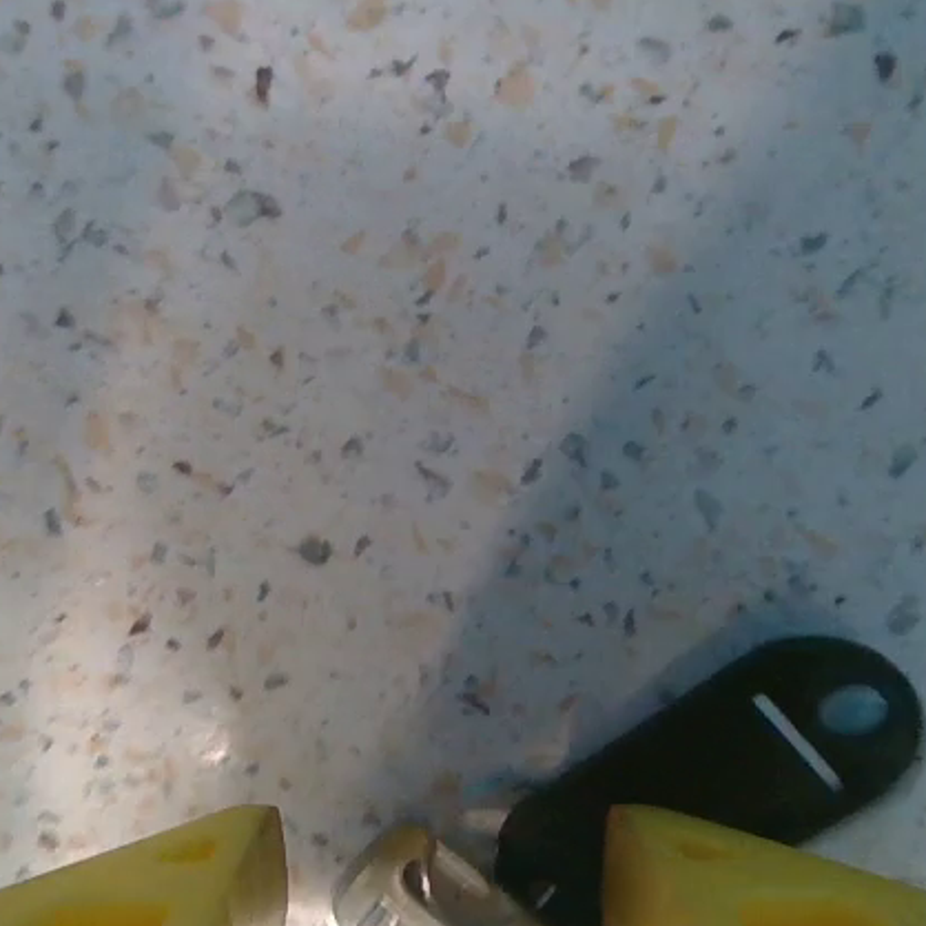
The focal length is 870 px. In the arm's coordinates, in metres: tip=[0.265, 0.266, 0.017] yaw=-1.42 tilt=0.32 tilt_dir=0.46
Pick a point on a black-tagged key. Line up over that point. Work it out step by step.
Black-tagged key: pixel (727, 769)
Going straight down, the gripper lands at: (449, 819)
Gap right in the image: about 0.030 m
Gap up in the image: about 0.011 m
Image right, in the arm's axes = (cos(yaw), sin(yaw)) = (cos(-1.42), sin(-1.42)) = (0.150, -0.989)
Image up, in the arm's axes = (-sin(yaw), cos(yaw)) = (0.989, 0.150)
Move = gap right * image right + gap up * image up = 0.030 * (0.150, -0.989) + 0.011 * (0.989, 0.150) = (0.015, -0.028) m
Target = tip + move = (0.265, 0.266) + (0.015, -0.028) = (0.280, 0.238) m
Distance to move = sqrt(0.015^2 + (-0.028)^2) = 0.032 m
Lined up before moving (within 0.02 m)? 0.032 >= 0.02, so no
